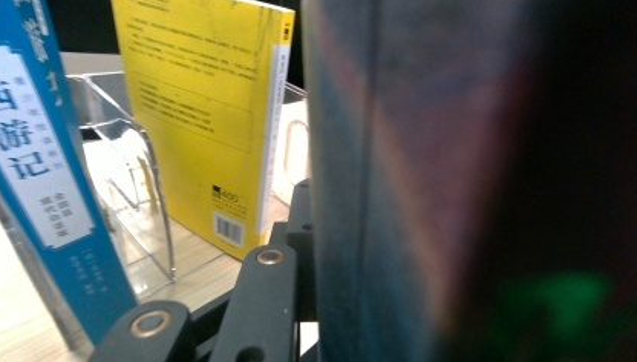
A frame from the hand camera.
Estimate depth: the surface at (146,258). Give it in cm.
30.6 cm

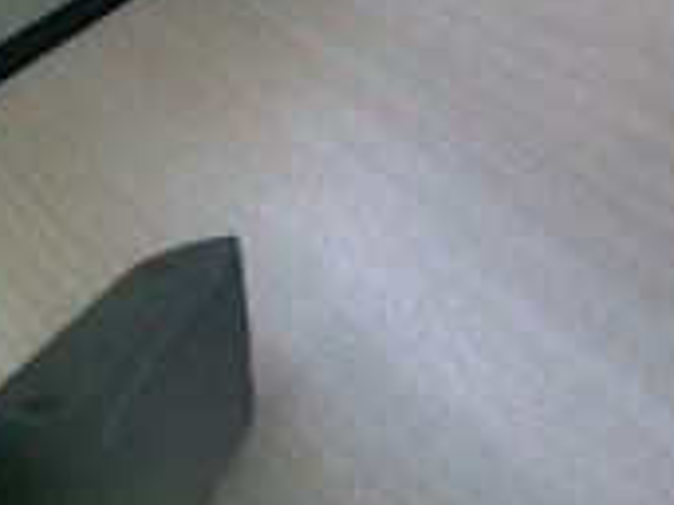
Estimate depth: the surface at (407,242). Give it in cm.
11.5 cm

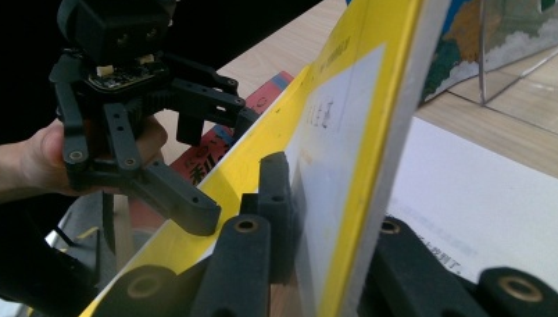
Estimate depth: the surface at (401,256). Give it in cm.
6.3 cm

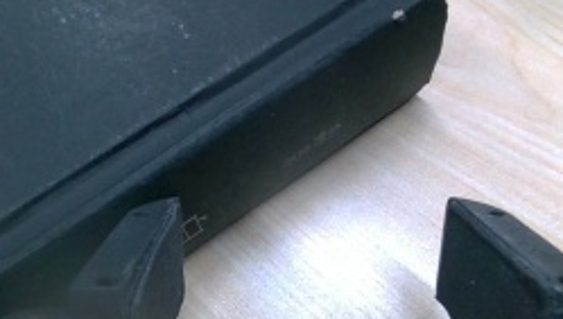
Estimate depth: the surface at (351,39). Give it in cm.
9.6 cm

